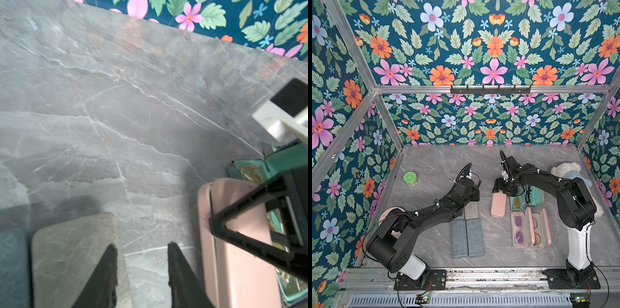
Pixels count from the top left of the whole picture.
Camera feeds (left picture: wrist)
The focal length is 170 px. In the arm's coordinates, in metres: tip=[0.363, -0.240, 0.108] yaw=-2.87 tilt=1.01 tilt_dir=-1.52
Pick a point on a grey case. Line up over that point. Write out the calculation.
Grey case: pixel (66, 252)
Going straight down, the gripper lands at: (117, 252)
Error right in the image: about -0.045 m
Error up in the image: about -0.001 m
Image right, in the arm's axes = (cos(yaw), sin(yaw)) = (cos(-2.87), sin(-2.87)) = (-0.963, -0.268)
Image up, in the arm's axes = (-sin(yaw), cos(yaw)) = (0.268, -0.963)
Move = error right * image right + error up * image up = -0.045 * (-0.963, -0.268) + (-0.001) * (0.268, -0.963) = (0.043, 0.013) m
New position = tip + move = (0.363, -0.240) + (0.043, 0.013) = (0.406, -0.227) m
Distance to move = sqrt(0.043^2 + 0.013^2) = 0.045 m
Already lined up (within 0.02 m)? 0.045 >= 0.02, so no
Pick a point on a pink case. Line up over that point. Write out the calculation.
Pink case: pixel (241, 265)
Going straight down, the gripper lands at: (117, 252)
Error right in the image: about 0.105 m
Error up in the image: about -0.012 m
Image right, in the arm's axes = (cos(yaw), sin(yaw)) = (cos(-2.87), sin(-2.87)) = (-0.963, -0.268)
Image up, in the arm's axes = (-sin(yaw), cos(yaw)) = (0.268, -0.963)
Move = error right * image right + error up * image up = 0.105 * (-0.963, -0.268) + (-0.012) * (0.268, -0.963) = (-0.104, -0.017) m
New position = tip + move = (0.363, -0.240) + (-0.104, -0.017) = (0.259, -0.257) m
Distance to move = sqrt((-0.104)^2 + (-0.017)^2) = 0.105 m
Already lined up (within 0.02 m)? 0.105 >= 0.02, so no
